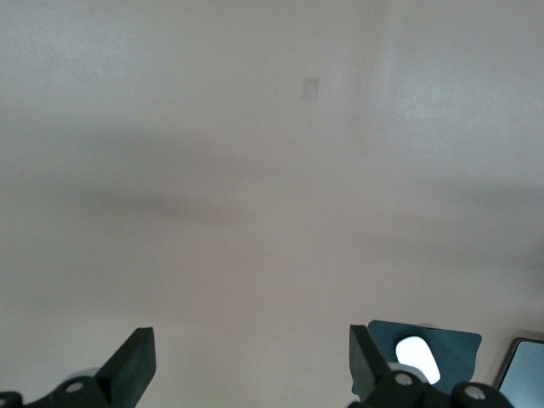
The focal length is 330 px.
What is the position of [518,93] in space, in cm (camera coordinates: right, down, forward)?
(34.7, -16.2, 46.3)

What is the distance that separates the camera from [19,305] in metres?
0.560

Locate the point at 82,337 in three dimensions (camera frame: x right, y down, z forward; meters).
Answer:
(-0.341, 0.229, 0.578)

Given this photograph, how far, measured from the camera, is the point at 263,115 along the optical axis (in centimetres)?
47.4

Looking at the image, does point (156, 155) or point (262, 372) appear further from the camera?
point (262, 372)

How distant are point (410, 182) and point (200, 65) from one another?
35.0 centimetres

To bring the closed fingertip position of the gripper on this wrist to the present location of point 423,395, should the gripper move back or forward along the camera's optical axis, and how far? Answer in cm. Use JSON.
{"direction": "back", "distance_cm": 6.6}

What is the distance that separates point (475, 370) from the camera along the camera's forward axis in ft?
1.950

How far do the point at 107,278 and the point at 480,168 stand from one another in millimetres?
618

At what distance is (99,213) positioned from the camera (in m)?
0.515

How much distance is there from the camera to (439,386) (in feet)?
1.981

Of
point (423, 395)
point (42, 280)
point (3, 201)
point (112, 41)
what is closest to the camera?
point (423, 395)

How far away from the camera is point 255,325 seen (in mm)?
570

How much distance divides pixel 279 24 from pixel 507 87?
0.333m

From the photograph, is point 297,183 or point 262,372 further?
point 262,372

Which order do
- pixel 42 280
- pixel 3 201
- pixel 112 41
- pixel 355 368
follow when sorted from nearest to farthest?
pixel 355 368, pixel 112 41, pixel 3 201, pixel 42 280

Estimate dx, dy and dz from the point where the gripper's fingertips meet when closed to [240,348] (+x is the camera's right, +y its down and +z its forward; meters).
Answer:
(-0.051, 0.189, 0.419)

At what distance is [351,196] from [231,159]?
19.1 centimetres

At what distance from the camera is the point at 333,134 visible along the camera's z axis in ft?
1.578

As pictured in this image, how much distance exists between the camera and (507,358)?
586mm

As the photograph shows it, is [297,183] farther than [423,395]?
Yes

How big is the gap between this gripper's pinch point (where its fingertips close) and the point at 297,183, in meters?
0.354

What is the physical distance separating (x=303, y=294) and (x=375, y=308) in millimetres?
126

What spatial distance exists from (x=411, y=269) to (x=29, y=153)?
2.041 ft

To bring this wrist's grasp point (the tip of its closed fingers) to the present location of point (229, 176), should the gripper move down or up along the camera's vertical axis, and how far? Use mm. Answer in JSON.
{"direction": "up", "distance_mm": 110}

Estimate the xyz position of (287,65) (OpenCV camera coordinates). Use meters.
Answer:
(0.018, -0.197, 0.455)

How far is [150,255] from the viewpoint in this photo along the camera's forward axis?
534mm
